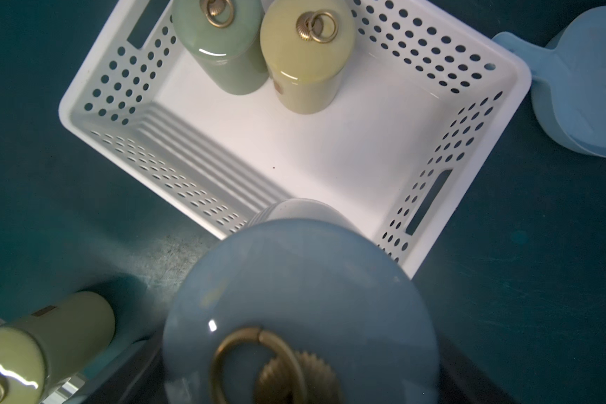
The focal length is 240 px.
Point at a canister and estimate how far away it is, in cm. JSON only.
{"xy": [308, 24], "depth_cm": 18.7}
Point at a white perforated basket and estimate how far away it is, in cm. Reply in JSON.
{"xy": [224, 153], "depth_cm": 28.9}
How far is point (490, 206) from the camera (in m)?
0.272
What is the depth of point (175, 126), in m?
0.290
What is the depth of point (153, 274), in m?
0.296
